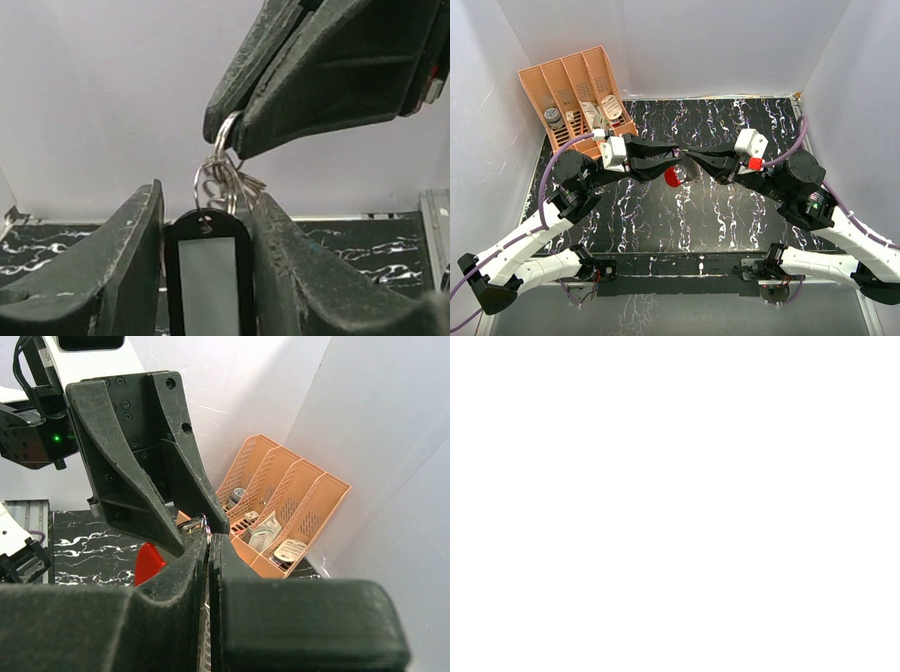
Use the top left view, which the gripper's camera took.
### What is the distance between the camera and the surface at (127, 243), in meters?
0.096

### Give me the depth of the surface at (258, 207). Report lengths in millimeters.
137

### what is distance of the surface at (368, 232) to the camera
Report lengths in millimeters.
780

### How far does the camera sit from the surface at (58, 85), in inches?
32.7

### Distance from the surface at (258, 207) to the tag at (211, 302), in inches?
1.1

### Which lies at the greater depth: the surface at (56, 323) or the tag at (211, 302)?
tag at (211, 302)

